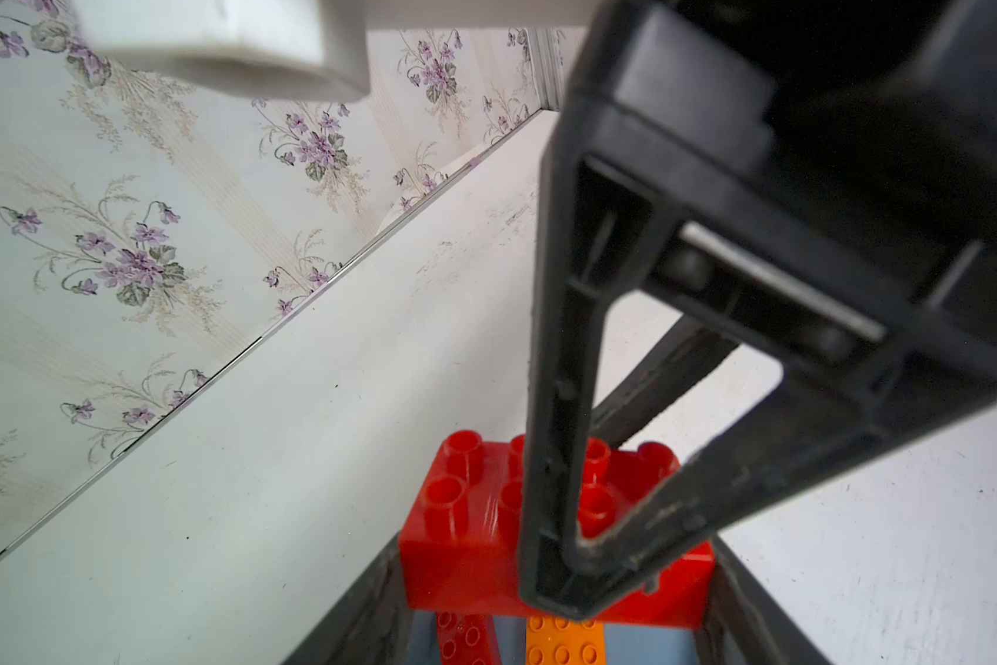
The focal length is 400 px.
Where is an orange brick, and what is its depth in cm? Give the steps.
Pixel: (566, 649)
Opposite edges: (526, 646), (604, 646)
Apparent span = 604 - 526 = 78 px
Actual span ≈ 4.7 cm
Distance from the camera = focal length · actual span / apparent span = 400 · 4.7 / 78 = 24.1 cm
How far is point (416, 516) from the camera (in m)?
0.086
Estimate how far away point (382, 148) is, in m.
0.598
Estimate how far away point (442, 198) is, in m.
0.623
